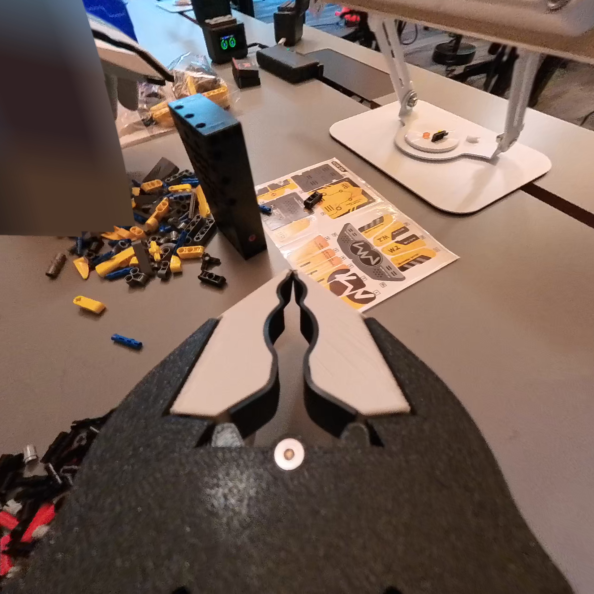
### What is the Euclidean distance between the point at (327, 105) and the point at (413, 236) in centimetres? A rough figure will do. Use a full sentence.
The estimated distance from the point at (413, 236) to the point at (327, 105) is 29 cm.

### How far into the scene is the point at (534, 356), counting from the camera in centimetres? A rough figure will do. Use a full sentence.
Measured from the camera, the point at (534, 356) is 17 cm away.

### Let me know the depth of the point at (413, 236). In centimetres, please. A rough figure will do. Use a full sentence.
The point at (413, 236) lies at roughly 23 cm from the camera.

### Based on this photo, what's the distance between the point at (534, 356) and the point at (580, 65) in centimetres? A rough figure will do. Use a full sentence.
The distance from the point at (534, 356) to the point at (580, 65) is 376 cm.

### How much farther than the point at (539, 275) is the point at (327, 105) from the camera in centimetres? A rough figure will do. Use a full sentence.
In this image, the point at (327, 105) is behind the point at (539, 275) by roughly 19 cm.

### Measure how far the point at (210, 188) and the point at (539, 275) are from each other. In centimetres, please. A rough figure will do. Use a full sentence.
The real-world distance between the point at (210, 188) and the point at (539, 275) is approximately 27 cm.

